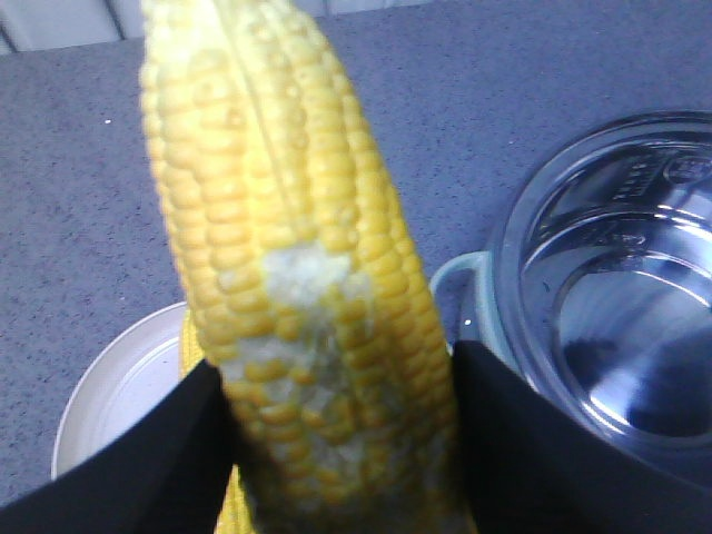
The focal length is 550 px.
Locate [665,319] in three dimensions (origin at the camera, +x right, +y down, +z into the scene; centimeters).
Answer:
(22.7, 5.2, 38.6)

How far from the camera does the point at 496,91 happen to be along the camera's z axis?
51.8 cm

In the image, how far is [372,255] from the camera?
0.297 feet

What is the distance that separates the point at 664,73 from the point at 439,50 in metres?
0.21

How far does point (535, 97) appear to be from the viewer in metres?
0.51

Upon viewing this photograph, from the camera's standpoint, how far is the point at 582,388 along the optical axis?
14.59 inches

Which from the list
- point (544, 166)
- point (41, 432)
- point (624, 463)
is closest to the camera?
point (624, 463)

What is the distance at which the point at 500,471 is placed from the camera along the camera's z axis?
88mm

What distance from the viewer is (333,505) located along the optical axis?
0.308 ft

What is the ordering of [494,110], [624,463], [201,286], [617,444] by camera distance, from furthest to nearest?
[494,110], [617,444], [201,286], [624,463]

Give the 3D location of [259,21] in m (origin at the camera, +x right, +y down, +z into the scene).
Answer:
(-0.013, -0.037, 0.091)

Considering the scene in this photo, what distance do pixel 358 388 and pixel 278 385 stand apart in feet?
0.04

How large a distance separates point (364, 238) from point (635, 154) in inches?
12.08

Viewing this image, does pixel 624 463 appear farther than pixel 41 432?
No

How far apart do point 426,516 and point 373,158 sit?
65mm

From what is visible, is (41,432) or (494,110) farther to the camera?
(494,110)

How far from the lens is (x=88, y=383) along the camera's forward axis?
15.42 inches

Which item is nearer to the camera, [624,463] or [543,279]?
[624,463]

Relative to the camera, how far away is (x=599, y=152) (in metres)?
0.33

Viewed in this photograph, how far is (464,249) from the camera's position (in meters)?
0.44

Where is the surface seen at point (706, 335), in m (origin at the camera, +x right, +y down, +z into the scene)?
(0.251, 0.062, 0.377)

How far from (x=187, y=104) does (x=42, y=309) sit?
0.42m

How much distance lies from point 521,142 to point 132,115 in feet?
1.21
